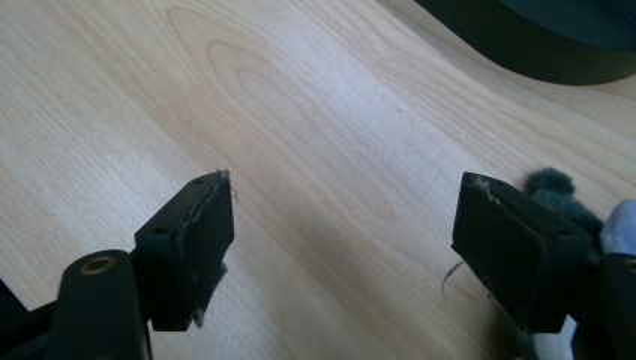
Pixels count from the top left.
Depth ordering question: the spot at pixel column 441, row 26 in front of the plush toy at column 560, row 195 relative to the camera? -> No
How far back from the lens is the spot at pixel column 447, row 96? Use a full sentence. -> The z-distance from the camera to the spot at pixel column 447, row 96 is 16.0 cm.
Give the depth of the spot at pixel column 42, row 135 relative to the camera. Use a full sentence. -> Seen from the camera, the spot at pixel column 42, row 135 lies at a depth of 15.2 cm.
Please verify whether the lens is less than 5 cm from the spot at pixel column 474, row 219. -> No
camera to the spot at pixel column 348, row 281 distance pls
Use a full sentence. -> The z-distance from the camera to the spot at pixel column 348, row 281 is 14.0 cm.
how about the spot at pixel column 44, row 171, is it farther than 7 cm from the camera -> Yes
